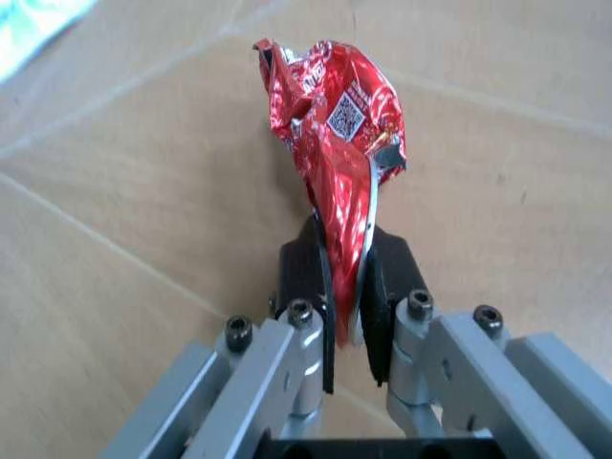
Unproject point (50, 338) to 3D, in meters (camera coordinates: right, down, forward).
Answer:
(-0.147, 0.047, 0.178)

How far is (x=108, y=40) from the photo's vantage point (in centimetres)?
25.4

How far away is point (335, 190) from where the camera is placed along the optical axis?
11.2 centimetres

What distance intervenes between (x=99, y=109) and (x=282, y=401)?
237 mm

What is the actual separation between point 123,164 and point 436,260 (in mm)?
203

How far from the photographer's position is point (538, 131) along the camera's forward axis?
172 millimetres

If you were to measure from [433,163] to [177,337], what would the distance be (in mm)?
160

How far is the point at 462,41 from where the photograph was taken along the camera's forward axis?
0.199 m

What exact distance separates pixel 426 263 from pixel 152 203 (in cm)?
16.5

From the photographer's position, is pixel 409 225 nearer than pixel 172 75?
Yes

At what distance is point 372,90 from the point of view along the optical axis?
0.127 meters

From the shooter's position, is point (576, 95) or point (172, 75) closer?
point (576, 95)

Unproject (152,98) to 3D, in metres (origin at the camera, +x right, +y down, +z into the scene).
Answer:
(-0.110, -0.073, 0.225)

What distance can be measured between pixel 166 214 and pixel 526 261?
20.0 cm

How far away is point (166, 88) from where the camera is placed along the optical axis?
0.226m

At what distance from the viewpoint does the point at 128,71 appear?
0.781 ft

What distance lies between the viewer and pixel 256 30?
0.230 m

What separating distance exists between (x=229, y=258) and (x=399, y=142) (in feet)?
0.339

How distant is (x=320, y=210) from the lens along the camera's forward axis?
0.117 m

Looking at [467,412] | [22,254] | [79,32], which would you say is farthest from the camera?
[79,32]

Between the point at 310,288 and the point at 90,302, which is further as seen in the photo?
the point at 90,302

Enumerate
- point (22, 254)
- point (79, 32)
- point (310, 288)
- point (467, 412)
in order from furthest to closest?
point (79, 32) → point (22, 254) → point (310, 288) → point (467, 412)

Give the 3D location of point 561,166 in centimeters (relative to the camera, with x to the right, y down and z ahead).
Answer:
(13.8, -2.6, 16.4)
